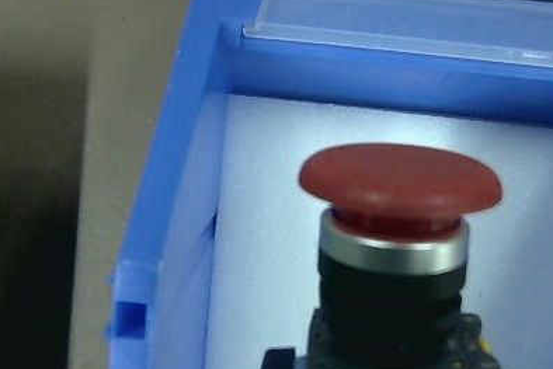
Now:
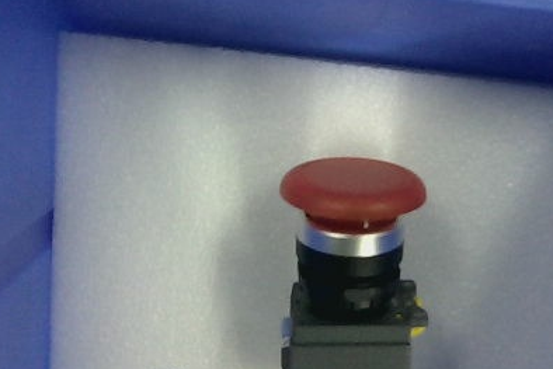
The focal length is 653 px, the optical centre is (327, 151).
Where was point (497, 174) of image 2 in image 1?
[518, 187]
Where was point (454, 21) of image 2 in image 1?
[488, 87]
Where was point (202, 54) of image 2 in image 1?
[320, 108]
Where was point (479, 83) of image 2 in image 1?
[504, 125]
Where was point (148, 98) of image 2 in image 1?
[283, 138]
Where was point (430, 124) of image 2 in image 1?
[471, 153]
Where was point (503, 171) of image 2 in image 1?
[521, 185]
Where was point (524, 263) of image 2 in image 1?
[538, 249]
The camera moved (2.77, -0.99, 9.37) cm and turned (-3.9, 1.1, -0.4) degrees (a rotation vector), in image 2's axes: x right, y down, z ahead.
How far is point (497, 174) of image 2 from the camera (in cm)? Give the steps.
In image 1: (518, 187)
Lens distortion: small
Corrected for the turn = (518, 187) rotated by (3.9, -1.1, 0.4) degrees = (504, 144)
Shift in y = 144 - 174 = -30 px
Pixels from centre = 144 - 151 = -7 px
Depth = (focal length * move down - pixels from centre * move ahead) / shift = (653 * (-0.99) - (-7) * 9.37) / (-30) = (-646.47 - (-65.59)) / (-30) = -580.88 / (-30) = 19.4 cm
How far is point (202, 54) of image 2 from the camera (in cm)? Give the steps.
In image 1: (320, 108)
Lens distortion: small
Corrected for the turn = (320, 108) rotated by (3.9, -1.1, 0.4) degrees = (308, 63)
Shift in x = 308 - 202 = 106 px
Pixels from centre = 308 - 327 = -19 px
Depth = (focal length * move right - pixels from centre * move ahead) / shift = (653 * 2.77 - (-19) * 9.37) / 106 = (1808.81 - (-178.03)) / 106 = 1986.84 / 106 = 18.7 cm
